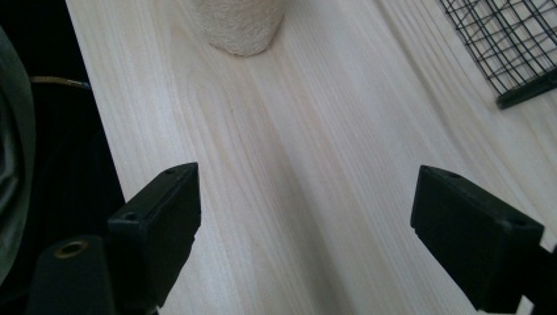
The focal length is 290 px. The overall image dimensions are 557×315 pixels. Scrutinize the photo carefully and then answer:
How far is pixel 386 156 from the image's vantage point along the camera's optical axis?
17.6 cm

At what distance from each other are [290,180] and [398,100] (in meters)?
0.086

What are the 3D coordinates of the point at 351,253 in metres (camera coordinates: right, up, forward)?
(0.043, -0.057, 0.166)

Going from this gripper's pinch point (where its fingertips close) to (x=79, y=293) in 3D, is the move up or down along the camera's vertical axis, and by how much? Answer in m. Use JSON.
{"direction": "down", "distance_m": 0.017}

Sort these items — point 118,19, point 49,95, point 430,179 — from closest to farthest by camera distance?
point 430,179
point 118,19
point 49,95

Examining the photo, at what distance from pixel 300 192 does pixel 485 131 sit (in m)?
0.120

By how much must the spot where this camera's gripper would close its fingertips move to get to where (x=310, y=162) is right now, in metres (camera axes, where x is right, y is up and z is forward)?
(0.012, 0.004, 0.066)

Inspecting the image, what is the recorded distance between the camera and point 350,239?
168mm

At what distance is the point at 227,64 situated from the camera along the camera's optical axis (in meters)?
0.196

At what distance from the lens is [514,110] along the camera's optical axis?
176 millimetres

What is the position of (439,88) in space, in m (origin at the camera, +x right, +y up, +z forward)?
(0.104, 0.044, 0.182)

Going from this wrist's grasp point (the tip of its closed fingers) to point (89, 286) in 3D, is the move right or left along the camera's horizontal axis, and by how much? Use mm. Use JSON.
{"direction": "left", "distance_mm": 42}

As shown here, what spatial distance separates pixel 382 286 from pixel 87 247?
153 millimetres

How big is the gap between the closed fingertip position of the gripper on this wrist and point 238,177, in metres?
0.076

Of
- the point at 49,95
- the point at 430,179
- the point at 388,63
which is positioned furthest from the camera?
the point at 49,95

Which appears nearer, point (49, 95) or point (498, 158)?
point (498, 158)

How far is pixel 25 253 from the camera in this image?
0.255 m

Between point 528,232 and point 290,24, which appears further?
point 290,24

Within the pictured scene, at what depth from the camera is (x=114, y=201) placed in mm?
272

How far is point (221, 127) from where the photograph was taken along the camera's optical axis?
187 millimetres

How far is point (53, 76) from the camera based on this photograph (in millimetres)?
318

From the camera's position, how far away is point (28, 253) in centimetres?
25.5

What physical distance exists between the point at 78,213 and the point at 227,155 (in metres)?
0.187

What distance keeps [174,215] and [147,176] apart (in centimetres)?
12.2

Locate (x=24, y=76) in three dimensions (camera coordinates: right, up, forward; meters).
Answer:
(-0.268, 0.085, 0.300)

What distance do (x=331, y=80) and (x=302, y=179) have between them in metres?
0.068
